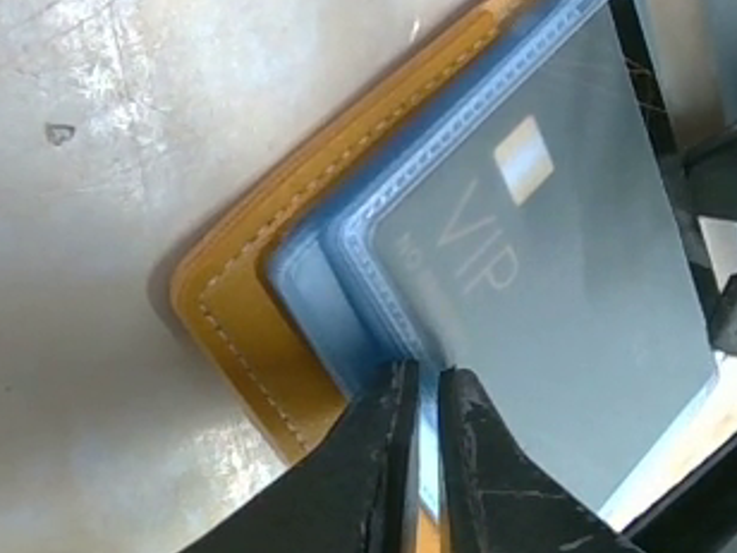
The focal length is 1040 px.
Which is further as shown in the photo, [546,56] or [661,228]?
[661,228]

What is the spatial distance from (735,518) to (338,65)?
0.19m

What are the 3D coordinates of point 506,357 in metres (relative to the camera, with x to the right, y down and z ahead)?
(0.021, 0.012, 0.155)

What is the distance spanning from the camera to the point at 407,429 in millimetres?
114

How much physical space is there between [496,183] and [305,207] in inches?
1.10

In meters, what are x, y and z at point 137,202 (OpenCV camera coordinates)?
(-0.026, -0.009, 0.121)

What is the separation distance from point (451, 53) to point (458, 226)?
0.076ft

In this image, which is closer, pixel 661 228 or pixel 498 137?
pixel 498 137

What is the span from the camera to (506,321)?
0.501 feet

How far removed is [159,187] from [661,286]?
91 mm

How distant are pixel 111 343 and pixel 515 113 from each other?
6.1 centimetres

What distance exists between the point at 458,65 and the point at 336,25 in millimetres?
19

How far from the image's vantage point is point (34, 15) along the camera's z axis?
0.11 meters

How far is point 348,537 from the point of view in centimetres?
8.5

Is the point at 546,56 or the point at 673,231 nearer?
the point at 546,56

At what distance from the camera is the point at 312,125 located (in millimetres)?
132

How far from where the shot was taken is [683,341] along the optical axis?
0.18 m

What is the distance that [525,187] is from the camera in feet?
0.48

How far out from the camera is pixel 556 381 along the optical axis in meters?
0.16

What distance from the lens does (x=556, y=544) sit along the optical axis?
82mm

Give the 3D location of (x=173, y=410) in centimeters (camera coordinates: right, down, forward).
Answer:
(-2.5, 1.7, 13.5)
